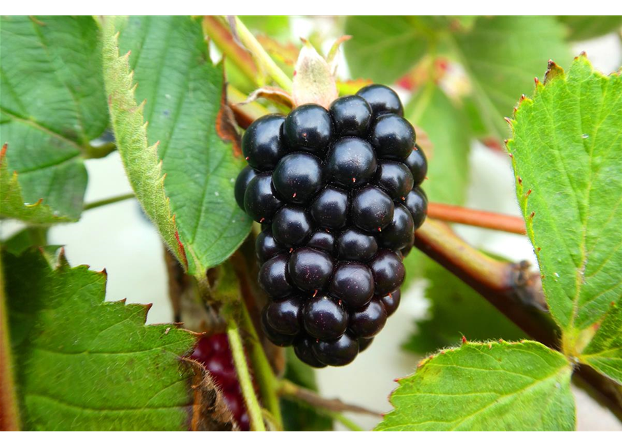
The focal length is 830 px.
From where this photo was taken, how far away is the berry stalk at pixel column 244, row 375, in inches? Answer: Close to 3.8 in.
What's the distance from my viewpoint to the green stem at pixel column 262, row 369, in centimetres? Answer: About 10.4 cm from the camera.
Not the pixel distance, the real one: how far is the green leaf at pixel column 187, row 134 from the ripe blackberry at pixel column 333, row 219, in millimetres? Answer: My estimate is 26 mm.
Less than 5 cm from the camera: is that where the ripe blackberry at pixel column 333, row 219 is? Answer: No.
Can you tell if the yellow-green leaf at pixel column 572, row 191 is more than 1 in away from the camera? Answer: Yes.
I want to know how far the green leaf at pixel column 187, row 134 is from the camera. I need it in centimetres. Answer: Approximately 10.3 cm.
